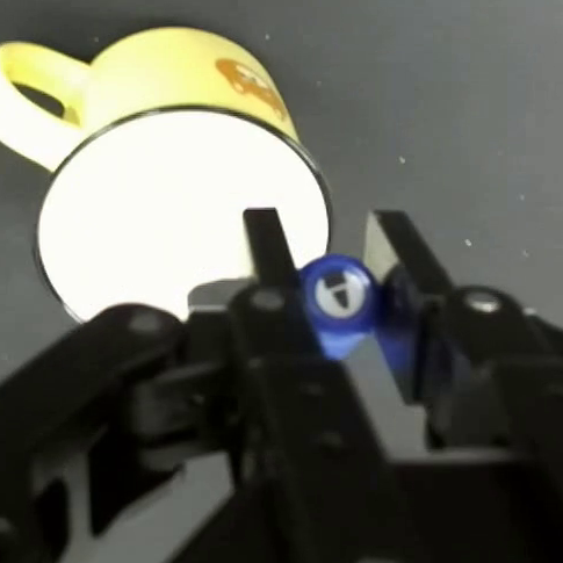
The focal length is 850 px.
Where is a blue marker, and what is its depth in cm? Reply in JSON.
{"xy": [340, 290], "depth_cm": 15.4}
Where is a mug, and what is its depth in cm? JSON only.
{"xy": [170, 151], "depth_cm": 24.6}
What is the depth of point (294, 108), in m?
0.344
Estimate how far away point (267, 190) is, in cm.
25.3
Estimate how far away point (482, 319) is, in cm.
12.3
